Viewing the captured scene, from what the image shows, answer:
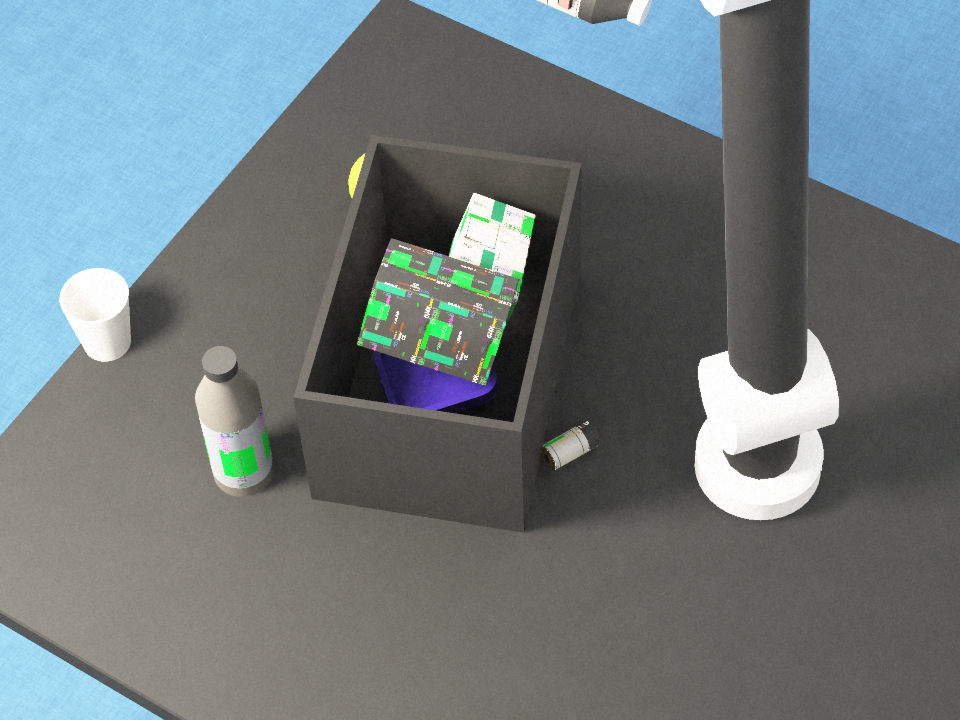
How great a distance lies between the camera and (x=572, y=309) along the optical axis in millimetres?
2176

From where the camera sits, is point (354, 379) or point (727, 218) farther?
point (354, 379)

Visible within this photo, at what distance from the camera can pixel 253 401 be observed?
1.968m

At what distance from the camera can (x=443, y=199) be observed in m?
2.133

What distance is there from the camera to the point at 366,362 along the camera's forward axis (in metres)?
2.144

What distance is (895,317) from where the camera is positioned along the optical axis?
85.00 inches

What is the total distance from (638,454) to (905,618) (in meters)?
0.289

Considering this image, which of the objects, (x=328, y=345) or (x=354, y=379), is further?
(x=354, y=379)

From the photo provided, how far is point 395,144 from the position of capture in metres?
2.080

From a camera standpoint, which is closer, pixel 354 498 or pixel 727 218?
pixel 727 218

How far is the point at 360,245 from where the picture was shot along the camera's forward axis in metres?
2.073

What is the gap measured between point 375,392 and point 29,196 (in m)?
1.228

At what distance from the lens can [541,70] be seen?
92.66 inches

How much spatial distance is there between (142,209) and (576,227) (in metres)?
1.217

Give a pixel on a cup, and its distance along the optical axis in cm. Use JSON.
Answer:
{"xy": [98, 312], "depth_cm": 216.5}

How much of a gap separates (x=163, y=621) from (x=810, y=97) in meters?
1.597

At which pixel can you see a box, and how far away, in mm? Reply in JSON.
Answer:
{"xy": [437, 311], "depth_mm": 1944}

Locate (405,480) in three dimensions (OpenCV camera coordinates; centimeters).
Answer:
(-6.7, 10.8, 200.0)

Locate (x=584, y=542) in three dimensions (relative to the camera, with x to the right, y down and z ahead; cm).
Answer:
(9.5, 16.6, 202.7)
